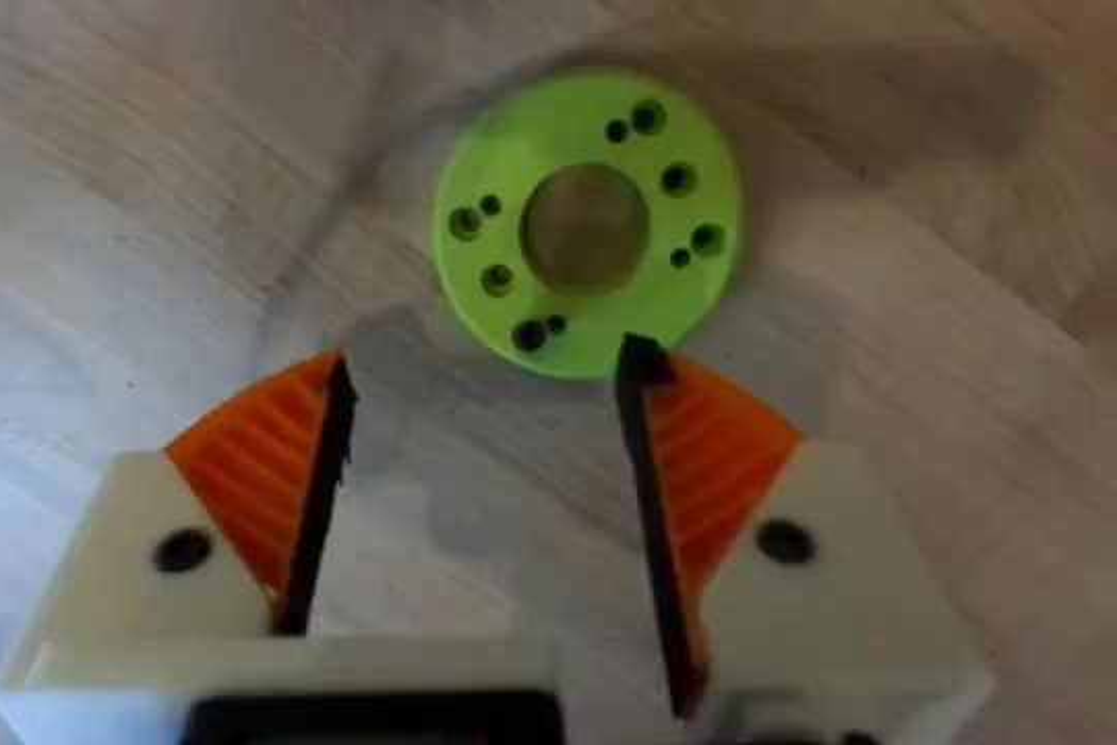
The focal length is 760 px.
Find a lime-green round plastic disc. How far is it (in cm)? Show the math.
Pixel: (605, 116)
Endpoints: (444, 291), (729, 153)
Size in pixels = √((729 - 444)² + (291 - 153)²) = 317 px
Real size ≈ 9.2 cm
Depth = focal length · real size / size in pixels = 760 · 9.2 / 317 = 22.1 cm
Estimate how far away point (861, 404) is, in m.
0.249
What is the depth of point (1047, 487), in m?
0.250
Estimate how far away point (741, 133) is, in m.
0.233
